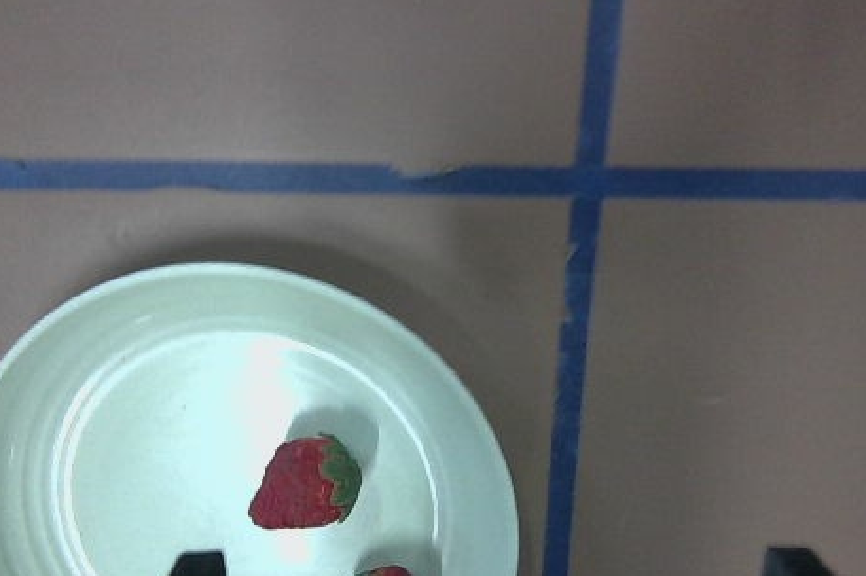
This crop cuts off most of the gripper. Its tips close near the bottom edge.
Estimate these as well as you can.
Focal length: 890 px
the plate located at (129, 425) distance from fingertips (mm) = 196
